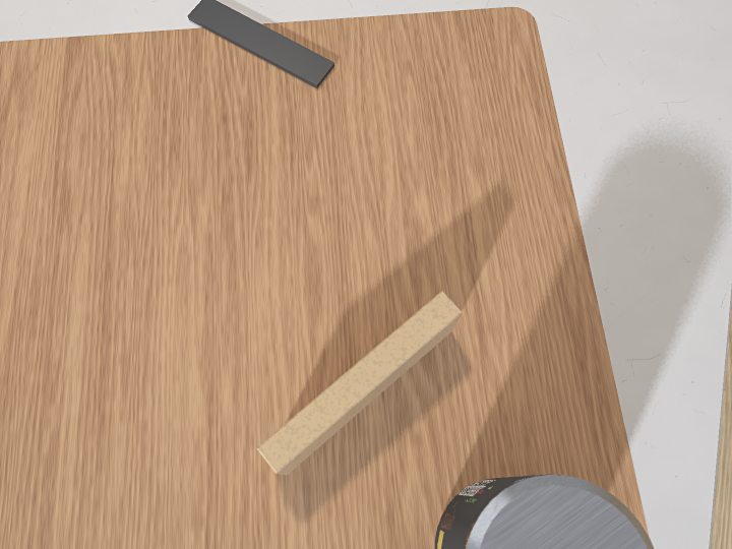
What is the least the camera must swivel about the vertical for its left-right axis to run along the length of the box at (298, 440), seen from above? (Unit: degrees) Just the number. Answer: 41
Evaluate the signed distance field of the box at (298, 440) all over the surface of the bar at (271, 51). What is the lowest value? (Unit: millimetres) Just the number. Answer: 177
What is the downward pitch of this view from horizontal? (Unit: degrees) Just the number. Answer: 71
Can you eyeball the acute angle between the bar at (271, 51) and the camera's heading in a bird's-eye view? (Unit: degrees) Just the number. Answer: 58
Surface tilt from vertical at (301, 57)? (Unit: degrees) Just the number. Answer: 90
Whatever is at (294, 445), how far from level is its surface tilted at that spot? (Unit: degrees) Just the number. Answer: 0
